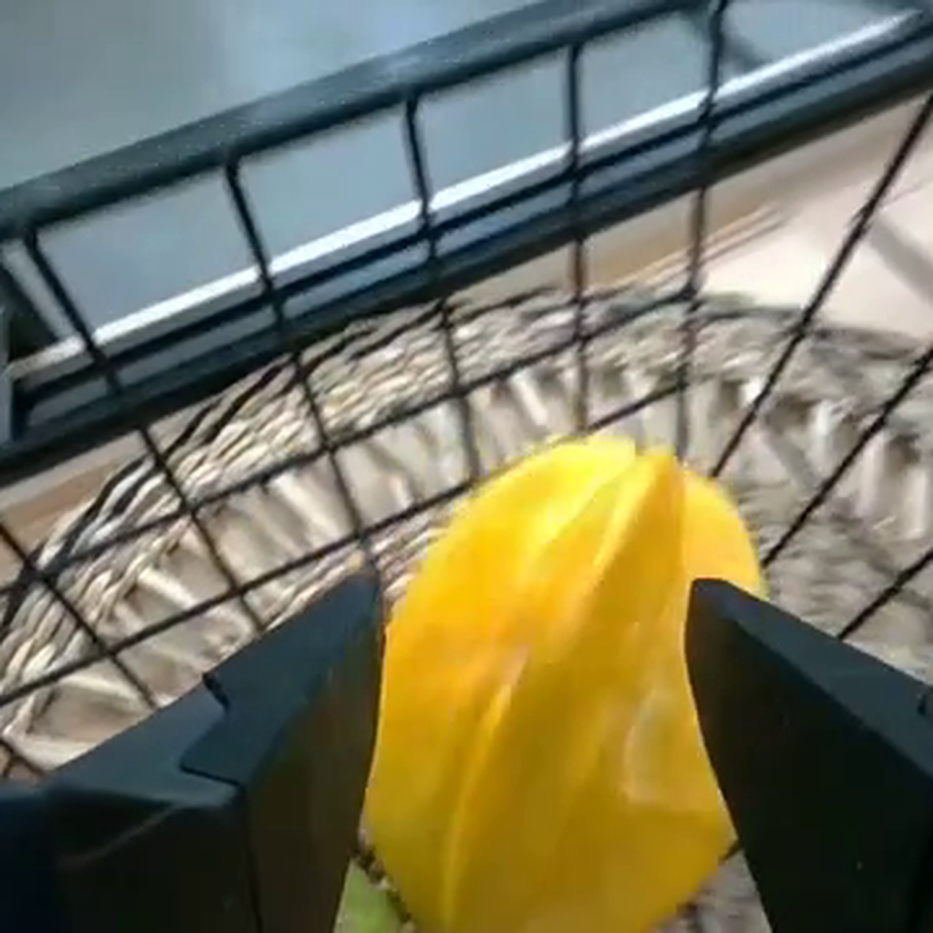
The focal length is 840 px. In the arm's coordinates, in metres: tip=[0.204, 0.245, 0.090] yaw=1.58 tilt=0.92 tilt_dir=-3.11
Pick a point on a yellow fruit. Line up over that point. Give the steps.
Yellow fruit: pixel (548, 675)
Going straight down, the gripper lands at: (543, 689)
Offset right in the image ≈ 0.001 m
Offset up in the image ≈ 0.002 m
Image right, in the arm's axes = (cos(yaw), sin(yaw)) = (cos(1.58), sin(1.58)) = (-0.009, 1.000)
Image up, in the arm's axes = (-sin(yaw), cos(yaw)) = (-1.000, -0.009)
Move = offset right × image right + offset up × image up = 0.001 × (-0.009, 1.000) + 0.002 × (-1.000, -0.009) = (-0.002, 0.001) m
Target = tip + move = (0.204, 0.245) + (-0.002, 0.001) = (0.202, 0.246) m
Distance to move = √((-0.002)² + 0.001²) = 0.002 m
Already lined up (within 0.02 m)? 0.002 < 0.02, so yes
